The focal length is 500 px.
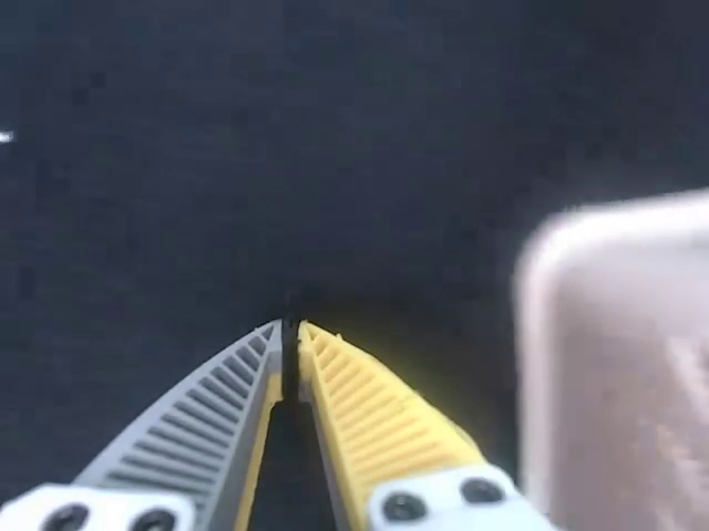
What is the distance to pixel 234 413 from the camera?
9.5cm

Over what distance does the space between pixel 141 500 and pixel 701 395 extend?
5.06 inches

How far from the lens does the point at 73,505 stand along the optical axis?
0.069 meters

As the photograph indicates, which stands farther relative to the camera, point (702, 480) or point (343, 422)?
point (702, 480)

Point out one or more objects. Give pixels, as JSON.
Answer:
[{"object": "basket", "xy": [620, 353]}]

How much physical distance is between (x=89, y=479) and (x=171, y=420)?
0.017 m

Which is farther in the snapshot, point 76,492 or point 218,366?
point 218,366

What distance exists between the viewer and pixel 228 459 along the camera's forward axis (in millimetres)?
85

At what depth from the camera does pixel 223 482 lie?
0.080 m

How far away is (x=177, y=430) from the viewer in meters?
0.089

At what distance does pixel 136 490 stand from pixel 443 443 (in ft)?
0.163

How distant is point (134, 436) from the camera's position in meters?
0.087

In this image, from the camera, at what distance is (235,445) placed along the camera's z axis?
88 mm

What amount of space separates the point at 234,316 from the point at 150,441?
0.060 meters

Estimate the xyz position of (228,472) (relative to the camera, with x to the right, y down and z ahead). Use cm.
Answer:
(-1.8, 3.5, 8.3)

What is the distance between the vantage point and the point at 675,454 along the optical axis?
0.428ft

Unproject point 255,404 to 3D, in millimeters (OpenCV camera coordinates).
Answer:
(-17, 29, 100)
